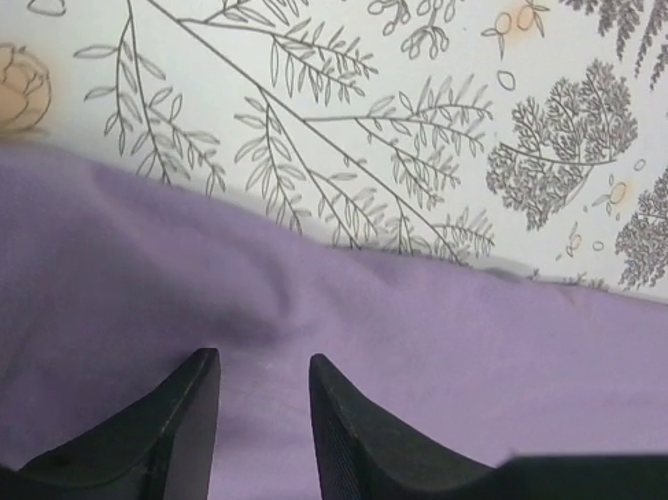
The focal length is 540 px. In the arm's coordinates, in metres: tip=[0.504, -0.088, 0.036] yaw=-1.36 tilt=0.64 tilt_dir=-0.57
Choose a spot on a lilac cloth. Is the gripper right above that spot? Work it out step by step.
Lilac cloth: at (24, 286)
Where the gripper would land: (246, 348)
Error right in the picture: about -0.055 m
Error up in the picture: about 0.030 m
Picture right, in the arm's axes = (cos(yaw), sin(yaw)) = (cos(-1.36), sin(-1.36)) = (0.209, -0.978)
Picture up, in the arm's axes = (-sin(yaw), cos(yaw)) = (0.978, 0.209)
Move = error right * picture right + error up * picture up = -0.055 * (0.209, -0.978) + 0.030 * (0.978, 0.209) = (0.018, 0.060) m
New position = tip + move = (0.504, -0.088) + (0.018, 0.060) = (0.522, -0.028) m
Distance to move = sqrt(0.018^2 + 0.060^2) = 0.063 m
Lined up (within 0.02 m)? 0.063 >= 0.02, so no
